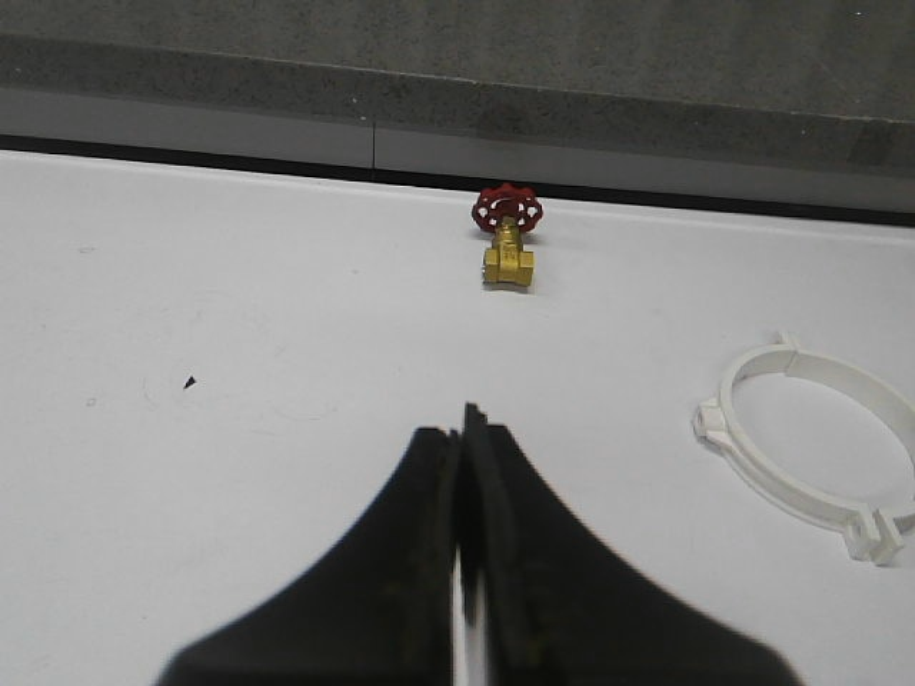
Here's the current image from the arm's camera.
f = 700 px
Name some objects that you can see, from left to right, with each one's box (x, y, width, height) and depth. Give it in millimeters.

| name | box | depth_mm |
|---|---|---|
| brass valve | [472, 183, 71, 103] | 514 |
| white plastic ring | [693, 333, 222, 232] | 350 |

